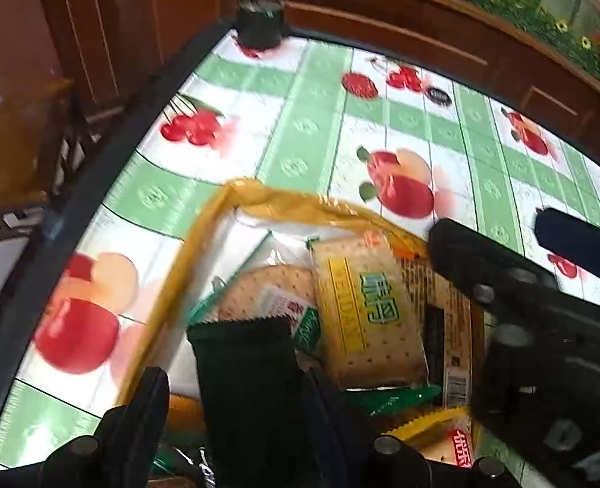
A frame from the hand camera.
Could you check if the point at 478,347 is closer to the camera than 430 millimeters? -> Yes.
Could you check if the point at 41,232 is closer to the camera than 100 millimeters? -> No.
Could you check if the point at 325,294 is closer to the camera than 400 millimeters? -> Yes.
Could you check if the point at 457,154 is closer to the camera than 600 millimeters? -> Yes.
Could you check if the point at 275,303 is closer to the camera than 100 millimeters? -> No.
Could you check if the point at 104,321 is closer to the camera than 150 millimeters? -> No.
